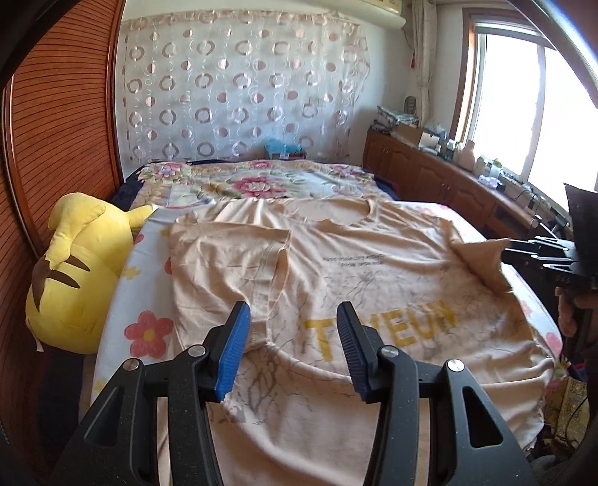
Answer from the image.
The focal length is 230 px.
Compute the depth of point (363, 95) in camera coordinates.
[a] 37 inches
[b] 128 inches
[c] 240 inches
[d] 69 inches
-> [d] 69 inches
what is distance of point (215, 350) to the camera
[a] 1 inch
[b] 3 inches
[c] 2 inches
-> [b] 3 inches
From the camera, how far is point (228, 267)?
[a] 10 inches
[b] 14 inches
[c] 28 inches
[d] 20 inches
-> [a] 10 inches
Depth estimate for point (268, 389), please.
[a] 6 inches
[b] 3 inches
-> [a] 6 inches
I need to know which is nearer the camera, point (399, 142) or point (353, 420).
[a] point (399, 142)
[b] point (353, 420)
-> [b] point (353, 420)
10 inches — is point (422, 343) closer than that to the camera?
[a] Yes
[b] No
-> [a] Yes
